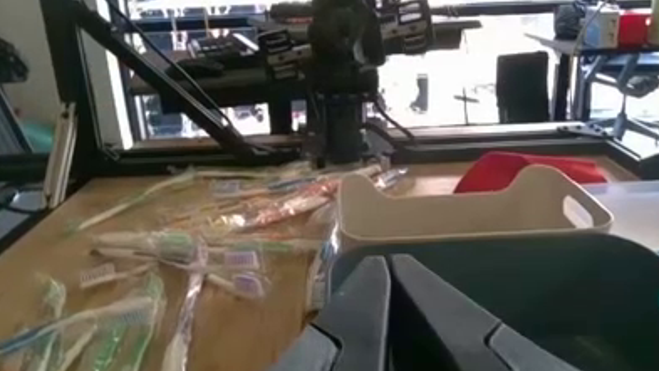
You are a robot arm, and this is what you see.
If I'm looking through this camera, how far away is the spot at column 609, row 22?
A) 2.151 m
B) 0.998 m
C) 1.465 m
A

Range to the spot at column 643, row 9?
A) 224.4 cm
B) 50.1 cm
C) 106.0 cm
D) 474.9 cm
A

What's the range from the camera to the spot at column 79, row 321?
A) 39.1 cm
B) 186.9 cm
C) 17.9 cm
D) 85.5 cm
A

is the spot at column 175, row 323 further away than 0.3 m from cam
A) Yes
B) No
A

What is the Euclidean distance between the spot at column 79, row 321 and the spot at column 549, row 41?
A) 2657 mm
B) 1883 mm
A

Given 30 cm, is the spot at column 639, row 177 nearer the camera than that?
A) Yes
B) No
B

